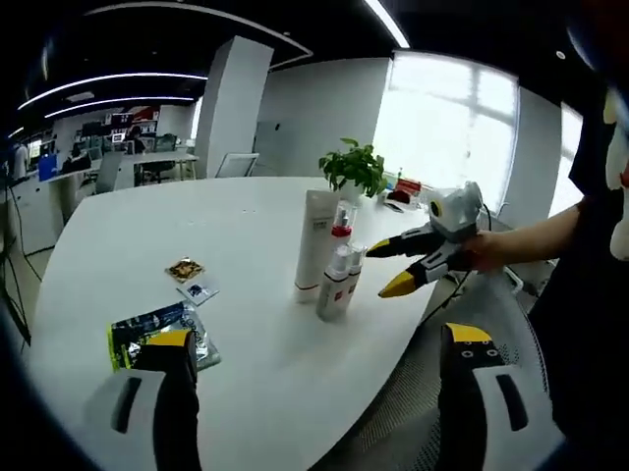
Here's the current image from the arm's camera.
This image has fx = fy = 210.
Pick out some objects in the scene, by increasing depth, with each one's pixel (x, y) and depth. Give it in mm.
1. clear bottle with red label: [358, 252], 298 mm
2. clear bottle with red label: [331, 304], 302 mm
3. small white blue packet: [199, 289], 307 mm
4. tall white tube: [314, 253], 310 mm
5. small brown gold packet: [185, 269], 341 mm
6. green potted plant: [353, 173], 1019 mm
7. white office chair: [233, 165], 1248 mm
8. gray mesh chair: [167, 142], 2827 mm

